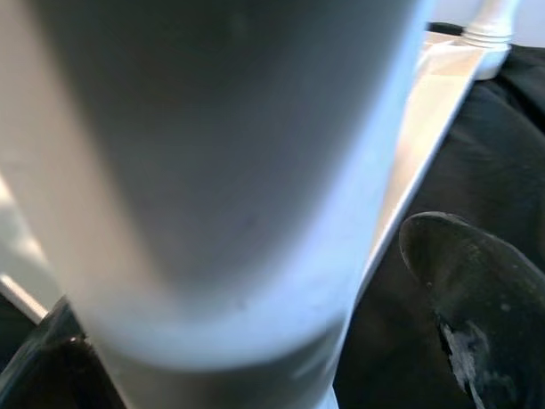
Question: How far back from the lens is the point at (x=23, y=27) (metres)? Tell me briefly.
Answer: 0.078 m or so.

Question: Work out how far the point at (x=235, y=118) is from the camera's viewpoint. In metres, please. Tell me briefly.
Answer: Somewhere near 0.086 m.

Question: i need the depth for the point at (x=61, y=381)
In metres, please. Answer in a sentence.
Answer: The point at (x=61, y=381) sits about 0.065 m away.

Question: what is distance of the point at (x=423, y=233) to the camera
In metres, please. Tell me briefly.
Answer: Around 0.088 m.

Question: The point at (x=523, y=311) or the point at (x=59, y=74), which one's closer? Answer in a sentence.
Answer: The point at (x=523, y=311) is closer to the camera.

Question: Report the depth value at the point at (x=220, y=225). In metres, please. Tell me briefly.
Answer: 0.092 m from the camera.

